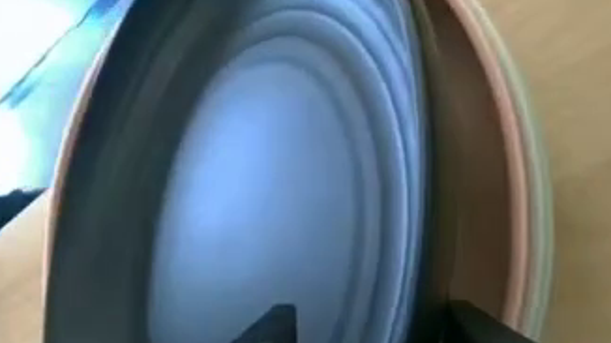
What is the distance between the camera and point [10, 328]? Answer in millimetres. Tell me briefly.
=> Roughly 333 mm from the viewpoint.
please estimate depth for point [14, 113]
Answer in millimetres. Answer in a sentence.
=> Its depth is about 2478 mm.
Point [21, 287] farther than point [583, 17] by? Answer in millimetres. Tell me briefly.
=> Around 160 mm deeper.
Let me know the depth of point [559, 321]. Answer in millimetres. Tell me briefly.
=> Approximately 164 mm.
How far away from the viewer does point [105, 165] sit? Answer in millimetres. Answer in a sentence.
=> It's roughly 195 mm from the lens.
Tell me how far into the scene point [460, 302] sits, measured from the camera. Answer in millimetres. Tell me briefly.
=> Close to 103 mm.
